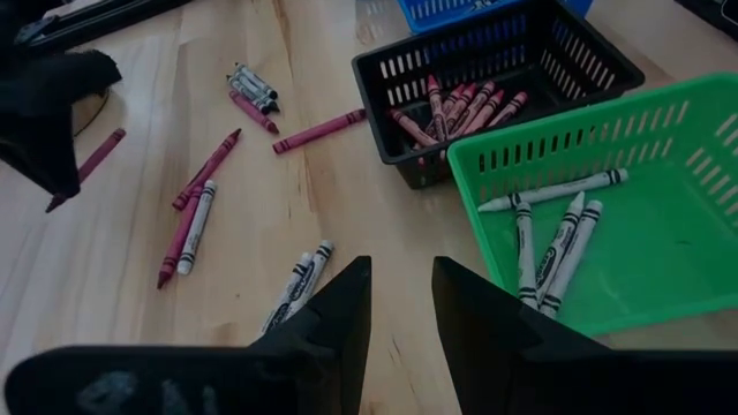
axial distance tip to the pinkish-red crayon @ x=167, y=269	5.8 inches
the green tray @ x=657, y=272 depth along approach from fingertips	3.1 inches
gripper lateral delta to the pinkish-red crayon @ x=167, y=269	left 6.4 inches
left or right from the gripper to the green tray @ x=657, y=272	right
